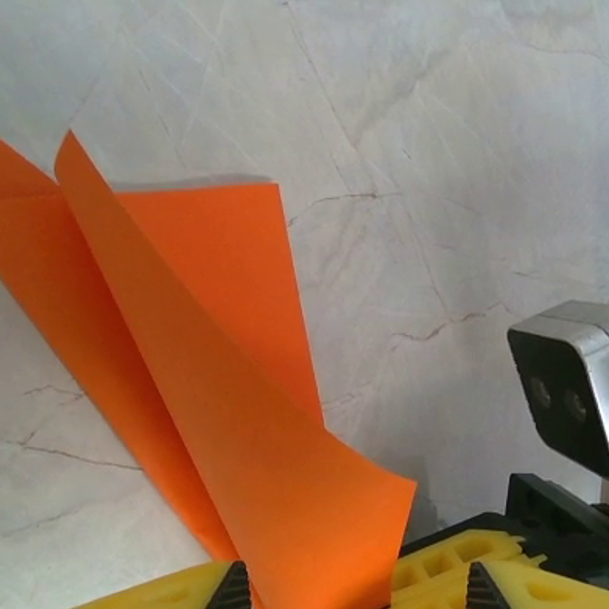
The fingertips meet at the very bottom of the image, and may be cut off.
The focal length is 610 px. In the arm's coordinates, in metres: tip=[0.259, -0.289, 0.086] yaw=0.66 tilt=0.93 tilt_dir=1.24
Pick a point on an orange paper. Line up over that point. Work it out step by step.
Orange paper: at (206, 408)
Where the gripper would land: (132, 519)
Gap right in the picture ≈ 0.005 m
Gap up in the picture ≈ 0.026 m
Picture right, in the arm's axes = (cos(yaw), sin(yaw)) = (cos(0.66), sin(0.66)) = (0.790, 0.613)
Picture up, in the arm's axes = (-sin(yaw), cos(yaw)) = (-0.613, 0.790)
Move = gap right × picture right + gap up × picture up = 0.005 × (0.790, 0.613) + 0.026 × (-0.613, 0.790) = (-0.012, 0.024) m
New position = tip + move = (0.259, -0.289) + (-0.012, 0.024) = (0.247, -0.265) m
Length of the move = √((-0.012)² + 0.024²) = 0.027 m
Lined up to begin with (within 0.02 m)? 0.027 ≥ 0.02, so no
